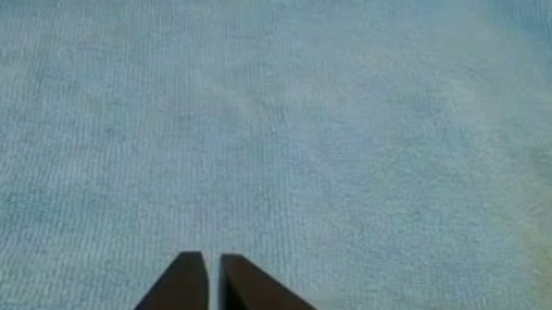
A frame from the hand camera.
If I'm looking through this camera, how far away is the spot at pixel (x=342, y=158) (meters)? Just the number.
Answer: 0.253
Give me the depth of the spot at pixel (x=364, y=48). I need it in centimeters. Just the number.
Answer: 29.2
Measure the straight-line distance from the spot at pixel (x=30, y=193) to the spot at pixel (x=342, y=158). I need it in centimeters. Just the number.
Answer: 12.5
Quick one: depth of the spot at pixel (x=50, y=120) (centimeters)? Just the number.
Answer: 22.9
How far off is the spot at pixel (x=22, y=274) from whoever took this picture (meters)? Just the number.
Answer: 0.191
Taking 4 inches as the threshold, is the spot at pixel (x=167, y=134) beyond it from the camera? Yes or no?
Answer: yes
